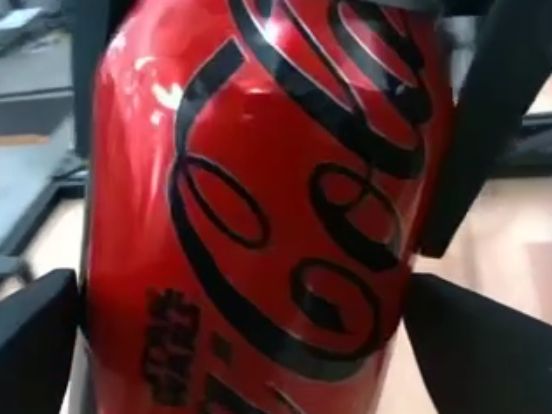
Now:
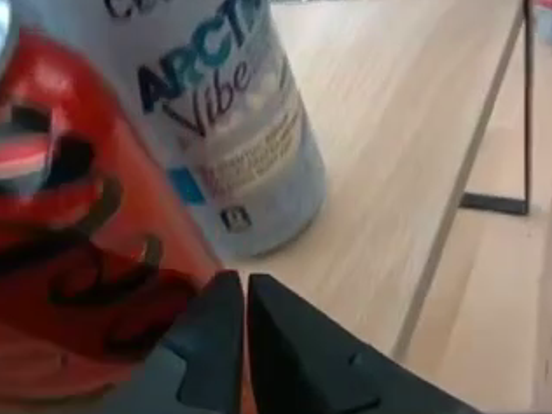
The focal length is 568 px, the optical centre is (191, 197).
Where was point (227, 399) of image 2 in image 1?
on the gripper
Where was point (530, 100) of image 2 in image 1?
hidden
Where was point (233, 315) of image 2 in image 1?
on the gripper
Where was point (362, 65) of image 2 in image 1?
out of view
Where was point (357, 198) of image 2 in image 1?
out of view
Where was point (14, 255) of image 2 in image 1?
moved
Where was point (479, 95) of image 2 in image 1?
out of view
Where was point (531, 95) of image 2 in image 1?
hidden
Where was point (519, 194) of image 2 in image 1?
out of view
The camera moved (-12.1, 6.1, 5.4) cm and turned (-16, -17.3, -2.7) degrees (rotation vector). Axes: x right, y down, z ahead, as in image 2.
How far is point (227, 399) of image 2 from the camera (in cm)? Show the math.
Match in image 1: it moves with the camera, so can't triangulate
Depth by eye ≈ 6.0 cm
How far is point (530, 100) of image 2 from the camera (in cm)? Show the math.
Match in image 1: hidden, so can't triangulate
Depth by eye ≈ 36.7 cm
